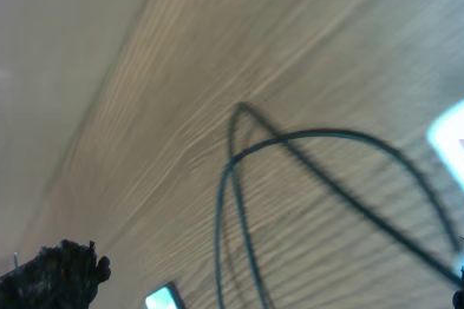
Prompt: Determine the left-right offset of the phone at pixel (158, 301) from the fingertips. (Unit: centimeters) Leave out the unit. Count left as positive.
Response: 15.3

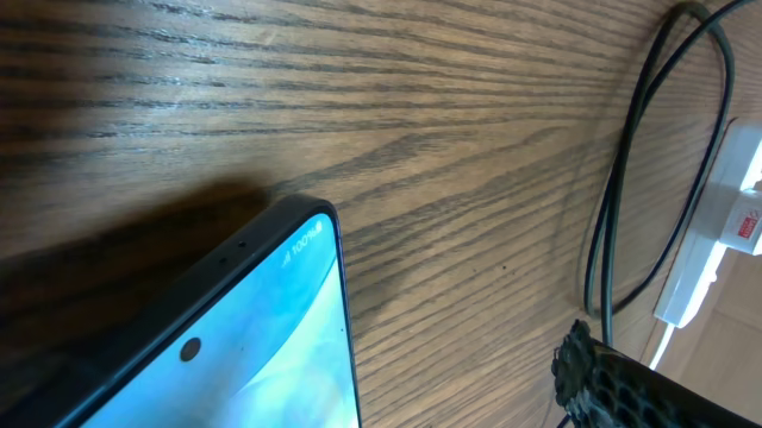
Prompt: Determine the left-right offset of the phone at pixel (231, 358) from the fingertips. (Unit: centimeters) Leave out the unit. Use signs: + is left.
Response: 2.7

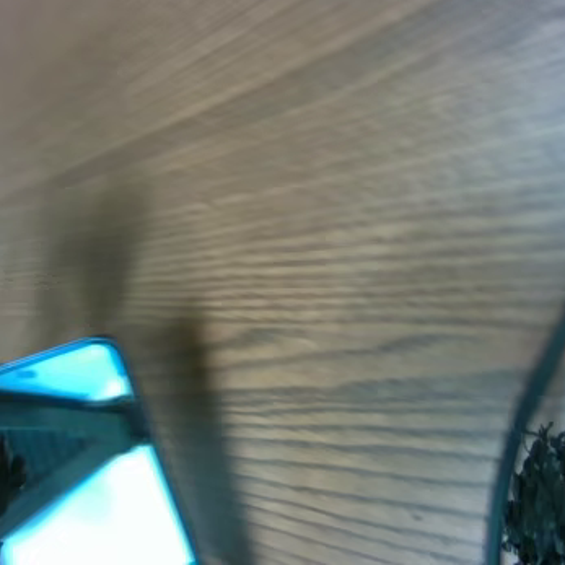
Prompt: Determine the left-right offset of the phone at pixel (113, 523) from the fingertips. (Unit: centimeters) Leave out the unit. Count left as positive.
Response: 6.5

